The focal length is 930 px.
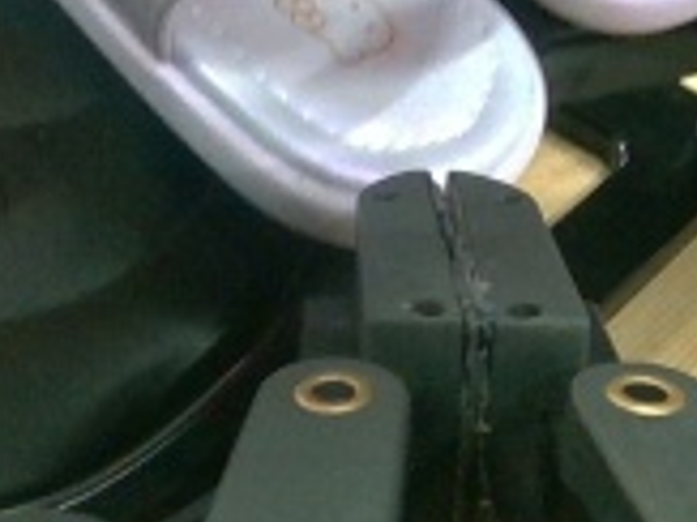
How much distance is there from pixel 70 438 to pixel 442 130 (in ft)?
0.21

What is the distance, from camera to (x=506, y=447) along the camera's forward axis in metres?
0.09

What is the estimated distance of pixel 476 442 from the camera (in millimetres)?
85

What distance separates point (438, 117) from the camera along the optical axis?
0.417 feet

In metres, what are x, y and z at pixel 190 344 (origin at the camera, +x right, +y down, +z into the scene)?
(-0.022, 0.012, 0.130)

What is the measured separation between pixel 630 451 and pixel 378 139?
0.192 feet

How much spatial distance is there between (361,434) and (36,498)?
0.197 feet

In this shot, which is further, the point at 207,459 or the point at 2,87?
the point at 2,87

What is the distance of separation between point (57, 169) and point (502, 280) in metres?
0.08

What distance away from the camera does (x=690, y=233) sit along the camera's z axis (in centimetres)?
27.1

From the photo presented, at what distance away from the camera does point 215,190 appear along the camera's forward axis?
5.85 inches

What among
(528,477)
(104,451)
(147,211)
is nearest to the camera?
(528,477)

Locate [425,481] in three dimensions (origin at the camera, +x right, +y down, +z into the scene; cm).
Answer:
(0.7, 2.0, 8.5)

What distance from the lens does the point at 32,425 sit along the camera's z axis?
0.402 feet

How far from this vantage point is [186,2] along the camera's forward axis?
0.400ft

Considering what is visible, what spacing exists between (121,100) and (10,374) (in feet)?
0.16

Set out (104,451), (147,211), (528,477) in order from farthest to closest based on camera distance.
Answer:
(147,211), (104,451), (528,477)

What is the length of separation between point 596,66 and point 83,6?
9.2 centimetres

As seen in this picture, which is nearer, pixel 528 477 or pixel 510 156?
pixel 528 477

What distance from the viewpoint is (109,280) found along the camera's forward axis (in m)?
0.14

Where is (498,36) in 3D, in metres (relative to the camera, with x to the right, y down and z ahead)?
(0.022, -0.033, 0.138)

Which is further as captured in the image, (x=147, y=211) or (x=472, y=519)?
(x=147, y=211)

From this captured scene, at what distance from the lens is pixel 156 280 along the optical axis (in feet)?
0.46
